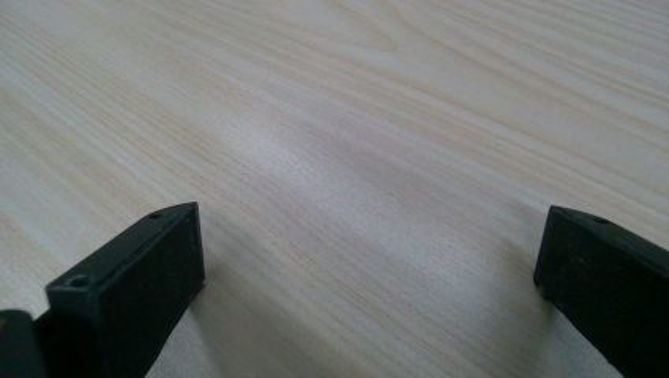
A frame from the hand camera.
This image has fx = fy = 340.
Prompt: the depth at pixel (122, 170)? (Unit: inches) No need to be exact. Answer in a sentence.
Response: Seen from the camera, pixel (122, 170) lies at a depth of 4 inches.

Prompt: depth of pixel (374, 136)
(Unit: inches) No need to be exact. Answer in a sentence.
Response: Pixel (374, 136) appears at a camera distance of 5 inches.

Prompt: At what distance from the camera does pixel (614, 25) appear? (Unit: inches) No need to be exact. Answer in a sentence.
Response: Relative to the camera, pixel (614, 25) sits at a depth of 6 inches.

Prompt: Quick one: depth of pixel (489, 352)? (Unit: inches) No need to be exact. Answer in a sentence.
Response: Judging by eye, pixel (489, 352) is 4 inches from the camera.

Prompt: Who is nearer to the camera, pixel (627, 24) or pixel (571, 307)? Answer in a sentence.
Response: Looking at pixel (627, 24) and pixel (571, 307), the camera sits closer to pixel (571, 307).

Prompt: Distance, pixel (609, 334) to pixel (374, 136)? (Unit: inches) No need to be exact. Answer in a sentence.
Response: Between pixel (609, 334) and pixel (374, 136), the distance is 3 inches.

Prompt: So how far is pixel (571, 307) from pixel (614, 25)? (Unit: inches) No need to be exact. Answer in a sentence.
Response: The straight-line distance between pixel (571, 307) and pixel (614, 25) is 5 inches.

